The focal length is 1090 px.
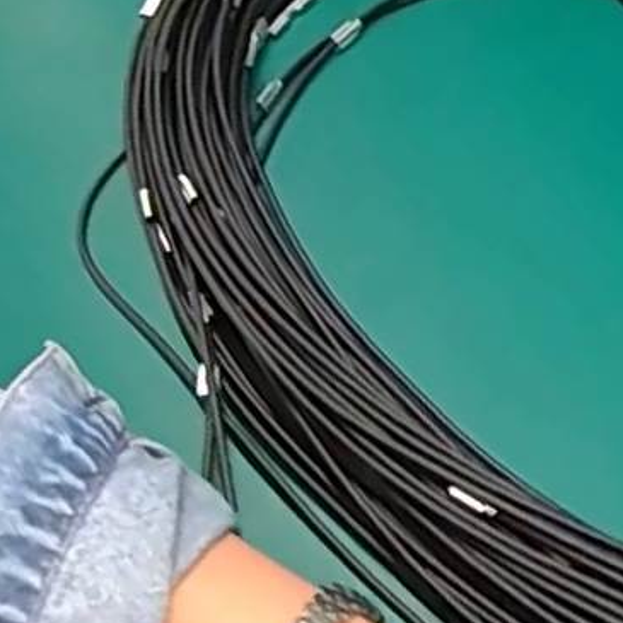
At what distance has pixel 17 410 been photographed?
1.088ft

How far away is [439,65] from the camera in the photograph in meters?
0.53

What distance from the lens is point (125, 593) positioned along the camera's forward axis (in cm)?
30.6

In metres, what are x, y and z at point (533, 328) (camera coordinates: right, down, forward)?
(0.118, 0.009, 0.580)

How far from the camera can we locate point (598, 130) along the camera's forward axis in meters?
0.54

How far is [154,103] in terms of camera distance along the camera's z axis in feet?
1.61

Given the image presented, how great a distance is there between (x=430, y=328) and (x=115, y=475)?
0.29 metres

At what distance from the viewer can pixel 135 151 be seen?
0.49 metres

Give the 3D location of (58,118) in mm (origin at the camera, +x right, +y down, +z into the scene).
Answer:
(-186, -142, 802)

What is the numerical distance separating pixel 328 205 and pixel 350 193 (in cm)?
1.3

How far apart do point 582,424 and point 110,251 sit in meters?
0.27

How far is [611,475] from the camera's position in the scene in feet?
1.90

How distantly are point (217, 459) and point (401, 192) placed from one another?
0.20 metres

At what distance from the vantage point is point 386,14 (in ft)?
1.73

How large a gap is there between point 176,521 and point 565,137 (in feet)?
1.02

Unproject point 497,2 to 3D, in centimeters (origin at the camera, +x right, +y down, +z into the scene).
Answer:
(9.0, -14.9, 52.5)

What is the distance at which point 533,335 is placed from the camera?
22.86 inches
